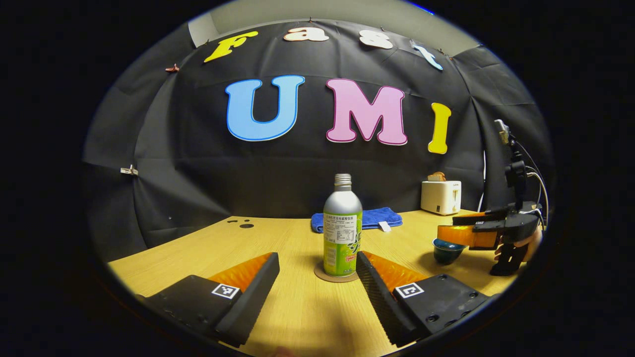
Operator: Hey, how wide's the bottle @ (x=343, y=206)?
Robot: 58 mm
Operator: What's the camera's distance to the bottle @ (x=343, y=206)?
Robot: 228 mm
